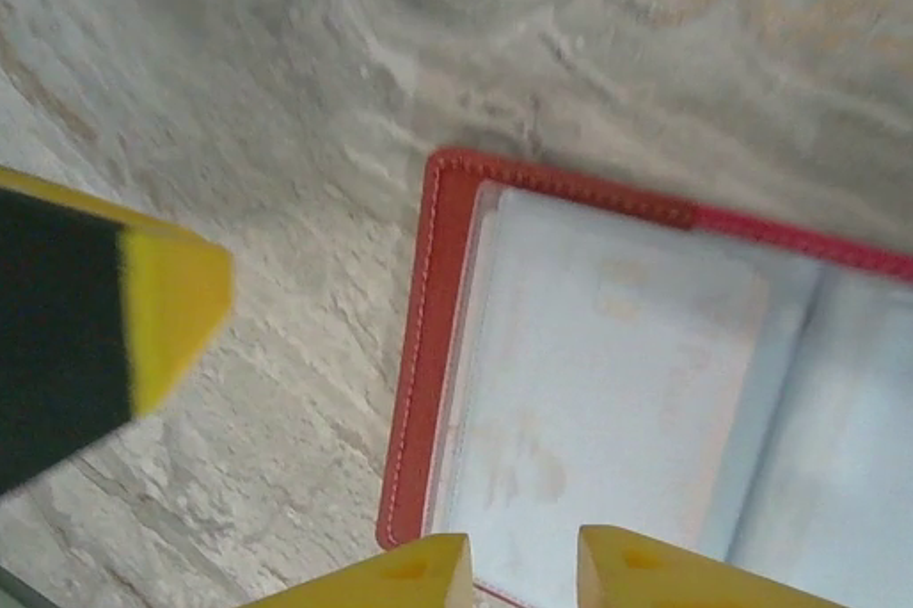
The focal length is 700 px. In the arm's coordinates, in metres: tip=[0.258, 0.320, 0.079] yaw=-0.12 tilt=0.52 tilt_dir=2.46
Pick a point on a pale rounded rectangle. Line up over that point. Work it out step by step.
Pale rounded rectangle: at (613, 379)
Spot straight below the gripper: (642, 427)
Offset right in the image ≈ -0.006 m
Offset up in the image ≈ 0.009 m
Image right, in the arm's axes = (cos(yaw), sin(yaw)) = (cos(-0.12), sin(-0.12)) = (0.993, -0.120)
Image up, in the arm's axes = (-sin(yaw), cos(yaw)) = (0.120, 0.993)
Move = offset right × image right + offset up × image up = -0.006 × (0.993, -0.120) + 0.009 × (0.120, 0.993) = (-0.005, 0.010) m
Target = tip + move = (0.258, 0.320) + (-0.005, 0.010) = (0.253, 0.330) m
Length of the move = √((-0.005)² + 0.010²) = 0.011 m
Already lined up (within 0.02 m)? 0.011 < 0.02, so yes
